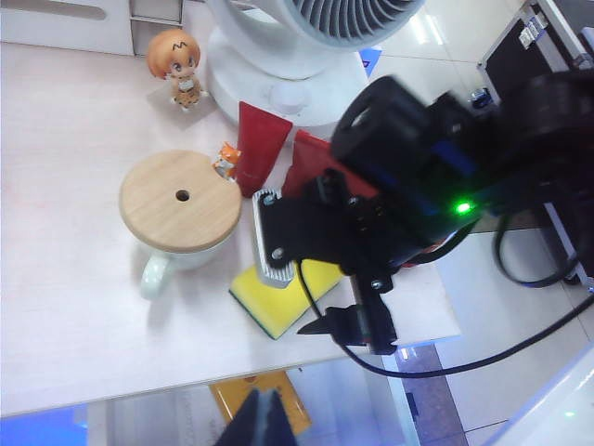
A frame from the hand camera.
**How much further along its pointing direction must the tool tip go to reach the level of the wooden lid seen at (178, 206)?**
Around 26.4 cm

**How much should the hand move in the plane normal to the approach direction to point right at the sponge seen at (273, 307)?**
2.3 cm to the left, 18.5 cm down

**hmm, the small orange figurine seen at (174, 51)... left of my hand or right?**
Left

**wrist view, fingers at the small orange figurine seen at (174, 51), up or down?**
Up

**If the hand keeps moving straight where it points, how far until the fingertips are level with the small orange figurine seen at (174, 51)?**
Around 40.6 cm

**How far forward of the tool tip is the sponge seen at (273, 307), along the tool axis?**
Around 24.8 cm

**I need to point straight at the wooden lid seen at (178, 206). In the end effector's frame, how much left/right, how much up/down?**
10.4 cm to the left, 8.6 cm down

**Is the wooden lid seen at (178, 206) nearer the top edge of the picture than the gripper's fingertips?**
Yes

